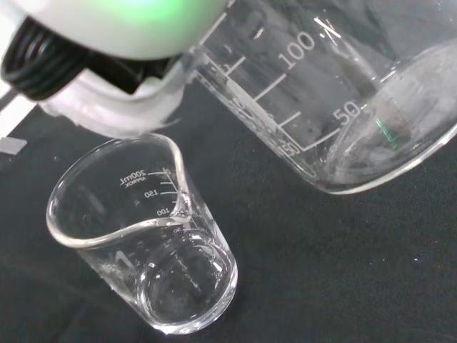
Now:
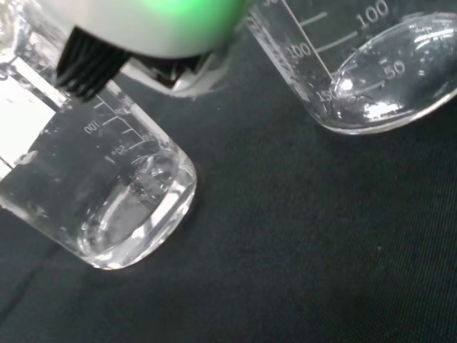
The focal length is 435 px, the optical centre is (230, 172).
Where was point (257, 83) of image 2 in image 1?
[285, 196]
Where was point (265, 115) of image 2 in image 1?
[294, 236]
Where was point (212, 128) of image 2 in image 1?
[245, 223]
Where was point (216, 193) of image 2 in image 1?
[255, 295]
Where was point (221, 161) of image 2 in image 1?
[257, 264]
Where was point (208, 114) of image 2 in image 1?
[240, 205]
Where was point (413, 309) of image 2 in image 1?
out of view
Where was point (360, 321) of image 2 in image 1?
out of view
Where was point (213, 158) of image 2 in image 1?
[249, 257]
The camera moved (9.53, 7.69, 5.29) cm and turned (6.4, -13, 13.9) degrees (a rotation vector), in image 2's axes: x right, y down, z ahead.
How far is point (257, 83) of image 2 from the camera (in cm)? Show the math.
Match in image 1: (285, 196)
Lens distortion: small
Without the rotation = (285, 196) rotated by (-6.4, 13, -13.9) degrees = (401, 220)
Disparity in x = 401 - 257 = 144 px
Pixels from centre = 401 - 230 = 171 px
Depth = (focal length * move right - pixels from centre * move ahead) / disparity = (435 * 9.53 - 171 * 5.29) / 144 = (4145.55 - 904.59) / 144 = 3240.96 / 144 = 22.5 cm
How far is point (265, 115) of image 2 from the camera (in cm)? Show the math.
Match in image 1: (294, 236)
Lens distortion: small
Without the rotation = (294, 236) rotated by (-6.4, 13, -13.9) degrees = (423, 261)
Disparity in x = 423 - 265 = 158 px
Pixels from centre = 423 - 230 = 193 px
Depth = (focal length * move right - pixels from centre * move ahead) / disparity = (435 * 9.53 - 193 * 5.29) / 158 = (4145.55 - 1020.97) / 158 = 3124.58 / 158 = 19.8 cm
